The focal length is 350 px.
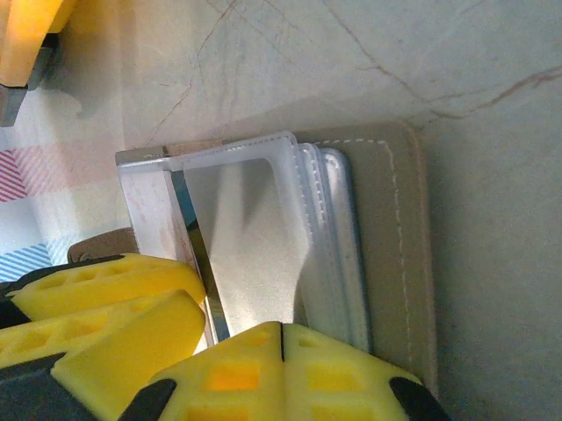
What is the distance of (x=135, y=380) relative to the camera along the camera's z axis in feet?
0.286

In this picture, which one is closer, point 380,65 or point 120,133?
point 380,65

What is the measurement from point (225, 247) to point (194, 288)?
28 millimetres

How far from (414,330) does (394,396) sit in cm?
1.5

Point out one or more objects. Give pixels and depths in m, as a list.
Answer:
- holder (391,228): 0.067 m

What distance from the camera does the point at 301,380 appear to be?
0.064 m

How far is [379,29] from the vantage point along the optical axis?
61 mm

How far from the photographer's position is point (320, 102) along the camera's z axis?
0.075 metres

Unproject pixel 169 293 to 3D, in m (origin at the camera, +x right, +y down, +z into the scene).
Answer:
(-0.033, 0.025, 0.105)

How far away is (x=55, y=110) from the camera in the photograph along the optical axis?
0.838 ft

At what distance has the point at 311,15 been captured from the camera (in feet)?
0.232

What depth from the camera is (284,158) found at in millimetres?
80

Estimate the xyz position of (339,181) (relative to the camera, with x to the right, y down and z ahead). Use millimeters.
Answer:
(13, -6, 71)

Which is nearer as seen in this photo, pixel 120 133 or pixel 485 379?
pixel 485 379

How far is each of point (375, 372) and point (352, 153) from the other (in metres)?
0.043

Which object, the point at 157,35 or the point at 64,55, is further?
the point at 64,55

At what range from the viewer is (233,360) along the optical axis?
0.071 metres
